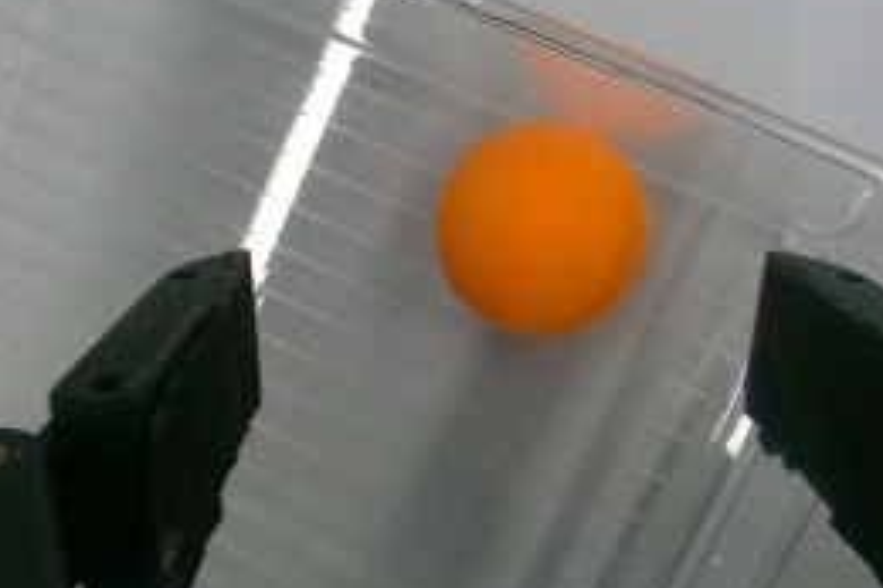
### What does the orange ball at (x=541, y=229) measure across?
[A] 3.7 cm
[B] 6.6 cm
[A]

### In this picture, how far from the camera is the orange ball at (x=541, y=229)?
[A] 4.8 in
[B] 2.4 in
[A]

